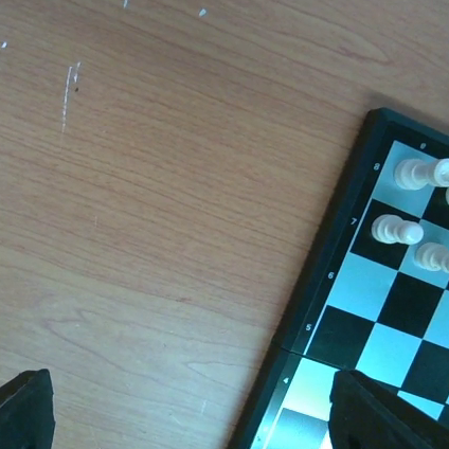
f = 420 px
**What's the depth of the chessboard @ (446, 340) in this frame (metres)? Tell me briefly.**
The chessboard @ (446, 340) appears at a camera distance of 0.240 metres.

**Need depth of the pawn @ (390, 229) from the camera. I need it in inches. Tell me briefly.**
In camera coordinates, the pawn @ (390, 229) has a depth of 8.4 inches.

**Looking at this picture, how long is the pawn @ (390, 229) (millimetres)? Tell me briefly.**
The length of the pawn @ (390, 229) is about 27 millimetres.

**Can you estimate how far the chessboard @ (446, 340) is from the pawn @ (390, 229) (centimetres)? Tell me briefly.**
The estimated distance from the chessboard @ (446, 340) to the pawn @ (390, 229) is 8.3 centimetres.

